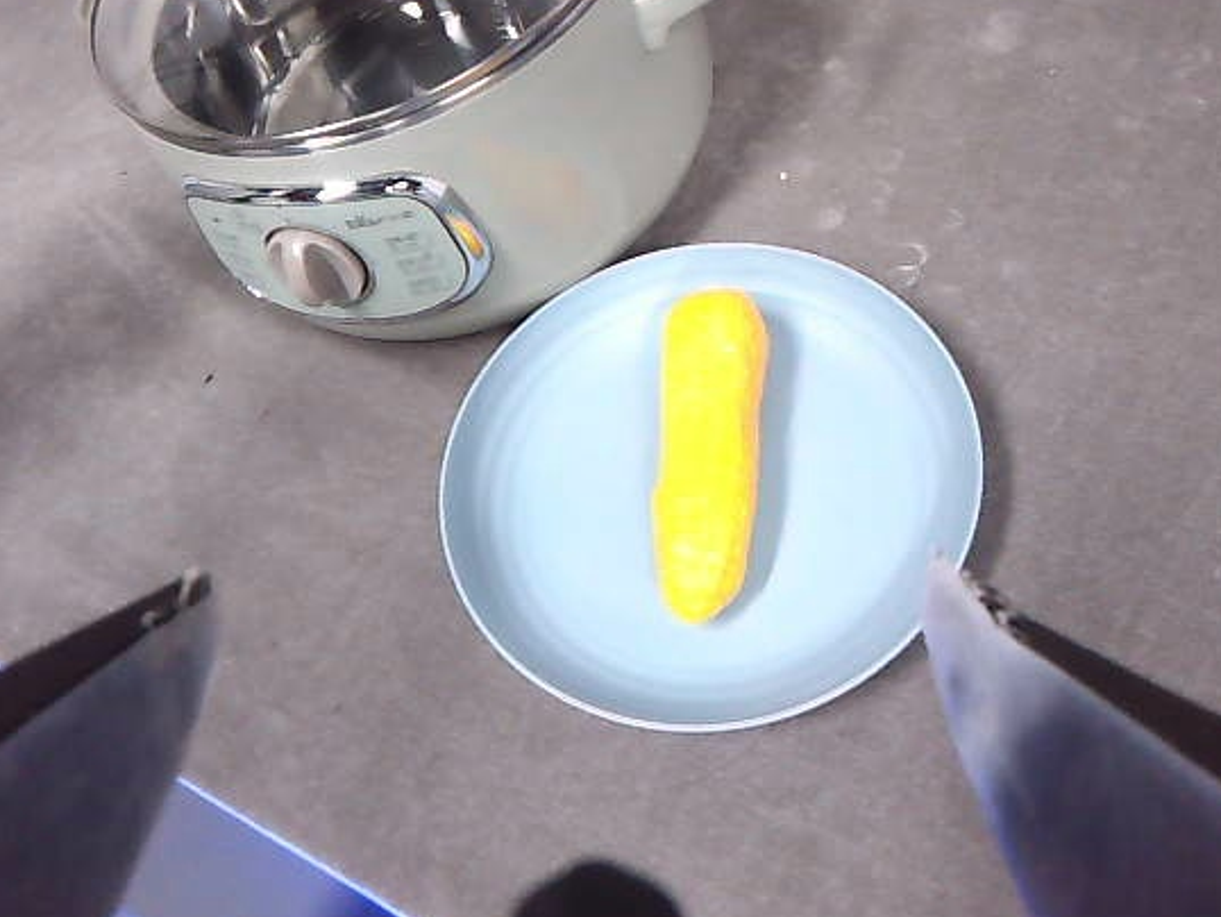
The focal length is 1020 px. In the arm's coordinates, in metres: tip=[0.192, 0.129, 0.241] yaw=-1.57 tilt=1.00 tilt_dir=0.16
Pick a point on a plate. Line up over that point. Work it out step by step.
Plate: at (859, 452)
Where the gripper would land: (744, 908)
Offset right in the picture ≈ 0.056 m
Offset up in the picture ≈ 0.152 m
Picture right, in the arm's axes = (cos(yaw), sin(yaw)) = (cos(-1.57), sin(-1.57)) = (0.001, -1.000)
Picture up, in the arm's axes = (-sin(yaw), cos(yaw)) = (1.000, 0.001)
Move = offset right × picture right + offset up × picture up = 0.056 × (0.001, -1.000) + 0.152 × (1.000, 0.001) = (0.152, -0.056) m
Target = tip + move = (0.192, 0.129) + (0.152, -0.056) = (0.344, 0.073) m
Distance to move = √(0.152² + (-0.056)²) = 0.162 m
Lined up already (within 0.02 m)? 0.162 ≥ 0.02, so no
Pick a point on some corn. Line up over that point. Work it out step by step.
Corn: at (711, 452)
Where the gripper would land: (744, 908)
Offset right in the picture ≈ 0.003 m
Offset up in the picture ≈ 0.141 m
Picture right, in the arm's axes = (cos(yaw), sin(yaw)) = (cos(-1.57), sin(-1.57)) = (0.001, -1.000)
Picture up, in the arm's axes = (-sin(yaw), cos(yaw)) = (1.000, 0.001)
Move = offset right × picture right + offset up × picture up = 0.003 × (0.001, -1.000) + 0.141 × (1.000, 0.001) = (0.141, -0.003) m
Target = tip + move = (0.192, 0.129) + (0.141, -0.003) = (0.333, 0.126) m
Distance to move = √(0.141² + (-0.003)²) = 0.141 m
Lined up already (within 0.02 m)? 0.141 ≥ 0.02, so no
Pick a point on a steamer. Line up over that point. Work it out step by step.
Steamer: at (563, 135)
Where the gripper would land: (744, 908)
Offset right in the picture ≈ -0.038 m
Offset up in the picture ≈ 0.246 m
Picture right, in the arm's axes = (cos(yaw), sin(yaw)) = (cos(-1.57), sin(-1.57)) = (0.001, -1.000)
Picture up, in the arm's axes = (-sin(yaw), cos(yaw)) = (1.000, 0.001)
Move = offset right × picture right + offset up × picture up = -0.038 × (0.001, -1.000) + 0.246 × (1.000, 0.001) = (0.246, 0.038) m
Target = tip + move = (0.192, 0.129) + (0.246, 0.038) = (0.438, 0.167) m
Distance to move = √(0.246² + 0.038²) = 0.249 m
Lined up already (within 0.02 m)? 0.249 ≥ 0.02, so no
